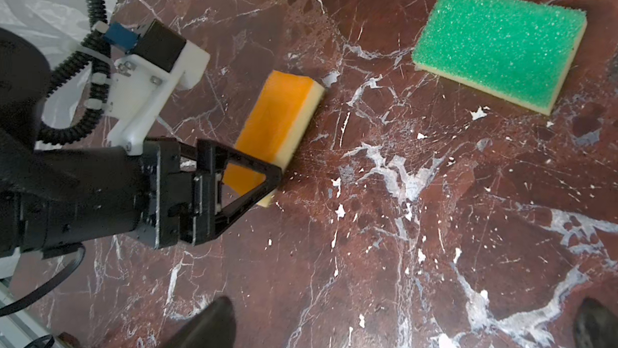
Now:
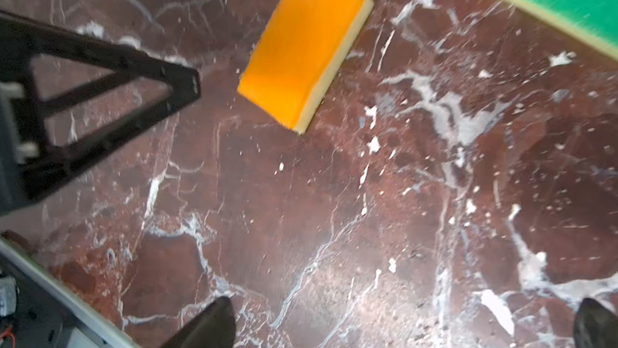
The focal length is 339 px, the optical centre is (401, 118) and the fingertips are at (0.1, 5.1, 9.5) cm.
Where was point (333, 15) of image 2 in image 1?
[290, 104]
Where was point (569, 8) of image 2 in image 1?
[471, 72]
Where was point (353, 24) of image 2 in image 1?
[303, 108]
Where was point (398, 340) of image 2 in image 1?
out of view
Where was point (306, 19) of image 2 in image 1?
[273, 111]
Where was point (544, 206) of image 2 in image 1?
[481, 246]
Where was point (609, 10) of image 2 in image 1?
[502, 68]
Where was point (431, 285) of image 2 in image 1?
[395, 336]
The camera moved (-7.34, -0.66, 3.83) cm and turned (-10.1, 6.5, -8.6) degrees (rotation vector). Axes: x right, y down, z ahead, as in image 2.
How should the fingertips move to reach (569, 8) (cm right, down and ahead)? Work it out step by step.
Same point in image 1: (471, 72)
Lens distortion: small
Without the rotation = (471, 72) rotated by (10.1, -6.5, 8.6) degrees = (444, 19)
Parallax in x = 444 - 569 = -125 px
Pixels from centre = 444 - 401 = 43 px
Depth = (focal length * move right - pixels from centre * move ahead) / parallax = (339 * (-7.34) - 43 * 3.83) / (-125) = (-2488.26 - 164.69) / (-125) = -2652.95 / (-125) = 21.2 cm
Right of the camera ~ 10.6 cm
Down from the camera ~ -6.5 cm
Offset = (right, down, depth) - fingertips = (10.6, -6.5, 21.2) - (0.1, 5.1, 9.5) = (10.5, -11.6, 11.7) cm
Is that point where the fingertips would close? no
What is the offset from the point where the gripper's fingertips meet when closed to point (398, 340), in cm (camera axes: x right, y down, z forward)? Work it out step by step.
Same point in image 1: out of view, so can't triangulate
Estimated depth ~ 23.1 cm
Right of the camera ~ -0.2 cm
Down from the camera ~ 14.1 cm
Offset = (right, down, depth) - fingertips = (-0.2, 14.1, 23.1) - (0.1, 5.1, 9.5) = (-0.3, 9.0, 13.6) cm
Is that point where the fingertips would close? no
